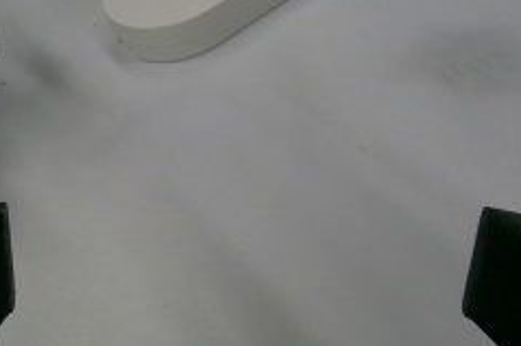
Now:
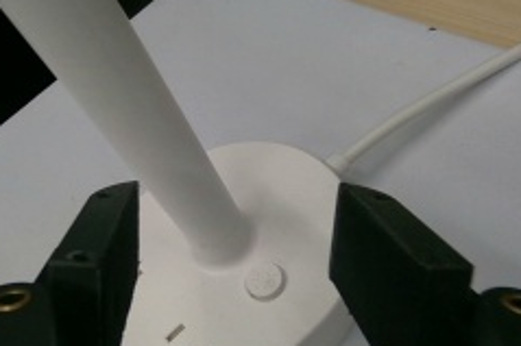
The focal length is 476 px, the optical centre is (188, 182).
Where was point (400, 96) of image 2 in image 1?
out of view
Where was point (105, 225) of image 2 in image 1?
on the gripper
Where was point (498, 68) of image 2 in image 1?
out of view
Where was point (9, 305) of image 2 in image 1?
on the gripper
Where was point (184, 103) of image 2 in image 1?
out of view
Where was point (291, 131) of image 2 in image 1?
out of view
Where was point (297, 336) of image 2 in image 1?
out of view
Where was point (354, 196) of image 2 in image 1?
on the gripper
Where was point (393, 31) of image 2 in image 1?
out of view
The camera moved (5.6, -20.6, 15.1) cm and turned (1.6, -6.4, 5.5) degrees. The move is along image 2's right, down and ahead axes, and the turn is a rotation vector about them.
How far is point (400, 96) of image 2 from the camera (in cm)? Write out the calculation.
Same point in image 1: out of view, so can't triangulate
Depth by eye ≈ 23.3 cm
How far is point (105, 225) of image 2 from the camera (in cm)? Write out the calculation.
Same point in image 1: it moves with the camera, so can't triangulate
Depth by eye ≈ 8.5 cm
